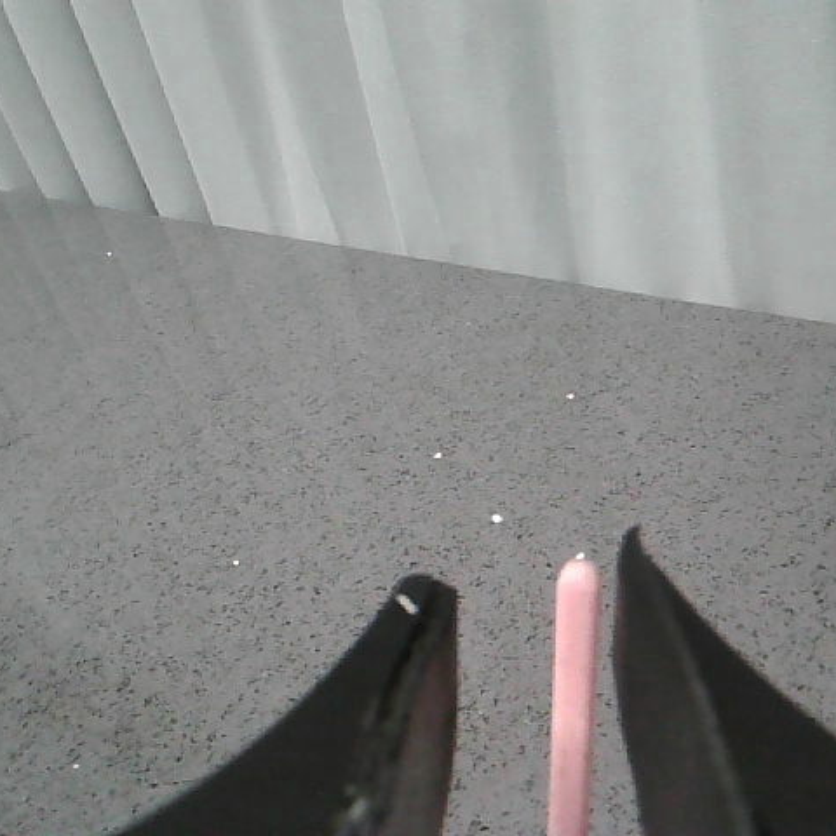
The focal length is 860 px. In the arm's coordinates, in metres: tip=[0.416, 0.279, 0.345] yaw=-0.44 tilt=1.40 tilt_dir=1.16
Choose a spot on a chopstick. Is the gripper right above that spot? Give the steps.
Chopstick: at (575, 681)
Going straight down, the gripper lands at: (581, 820)
Gap right in the picture ~ 0.002 m
Gap up in the picture ~ 0.011 m
Picture right, in the arm's axes = (cos(yaw), sin(yaw)) = (cos(-0.44), sin(-0.44)) = (0.905, -0.426)
Picture up, in the arm's axes = (-sin(yaw), cos(yaw)) = (0.426, 0.905)
Move = gap right * picture right + gap up * picture up = 0.002 * (0.905, -0.426) + 0.011 * (0.426, 0.905) = (0.006, 0.009) m
Target = tip + move = (0.416, 0.279) + (0.006, 0.009) = (0.422, 0.288) m
Distance to move = sqrt(0.006**2 + 0.009**2) = 0.011 m
Lined up (within 0.02 m)? 0.011 < 0.02, so yes
